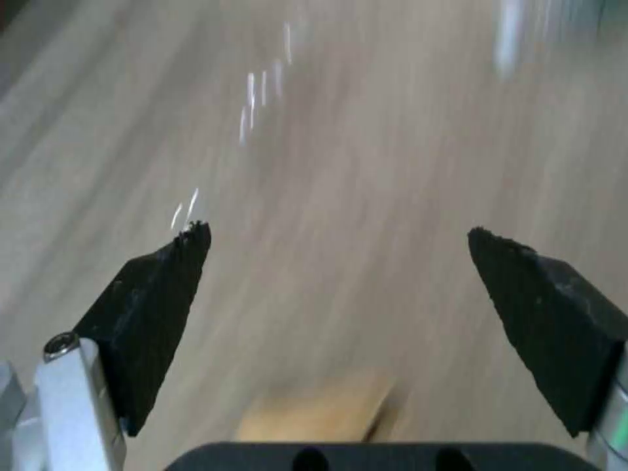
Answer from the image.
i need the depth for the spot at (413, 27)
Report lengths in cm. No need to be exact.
45 cm

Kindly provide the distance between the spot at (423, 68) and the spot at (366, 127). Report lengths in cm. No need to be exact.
10 cm

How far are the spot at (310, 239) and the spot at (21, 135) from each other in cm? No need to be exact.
55 cm

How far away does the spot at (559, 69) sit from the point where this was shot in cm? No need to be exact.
37 cm

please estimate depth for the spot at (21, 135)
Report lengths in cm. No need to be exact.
55 cm

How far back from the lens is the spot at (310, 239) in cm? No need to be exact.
37 cm

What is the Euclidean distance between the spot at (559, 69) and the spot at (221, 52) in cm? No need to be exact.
47 cm

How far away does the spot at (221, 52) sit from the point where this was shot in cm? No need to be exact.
51 cm

